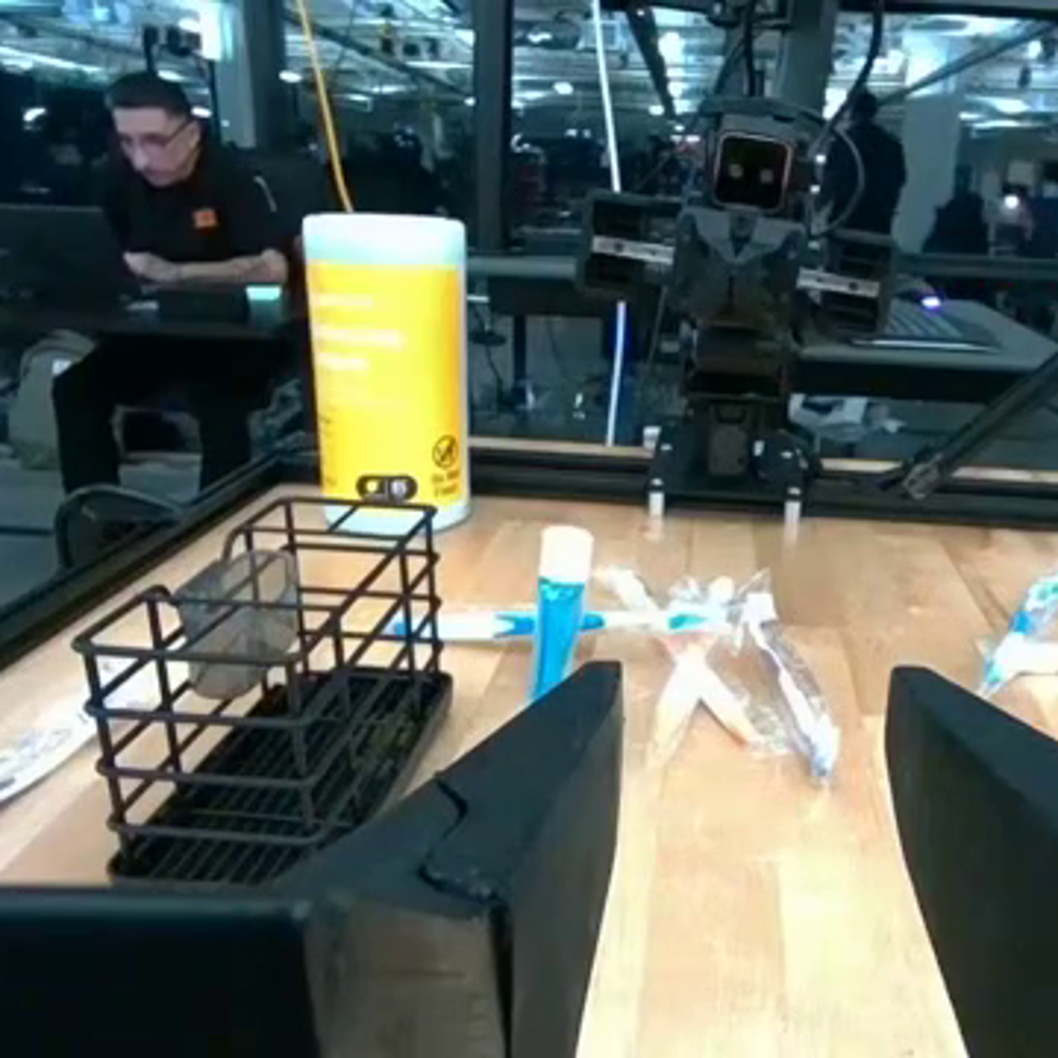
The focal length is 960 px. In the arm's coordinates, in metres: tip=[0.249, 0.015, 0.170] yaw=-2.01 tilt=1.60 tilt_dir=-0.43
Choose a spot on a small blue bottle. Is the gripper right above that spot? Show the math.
Small blue bottle: at (562, 612)
Going straight down, the gripper lands: below the picture
Error right in the picture ≈ -0.051 m
Error up in the picture ≈ 0.309 m
Picture right, in the arm's axes = (cos(yaw), sin(yaw)) = (cos(-2.01), sin(-2.01)) = (-0.425, -0.905)
Picture up, in the arm's axes = (-sin(yaw), cos(yaw)) = (0.905, -0.425)
Move = error right × picture right + error up × picture up = -0.051 × (-0.425, -0.905) + 0.309 × (0.905, -0.425) = (0.301, -0.085) m
Goal = tip + move = (0.249, 0.015) + (0.301, -0.085) = (0.550, -0.070) m
Length of the move = √(0.301² + (-0.085)²) = 0.313 m
Lined up (within 0.02 m)? 0.313 ≥ 0.02, so no
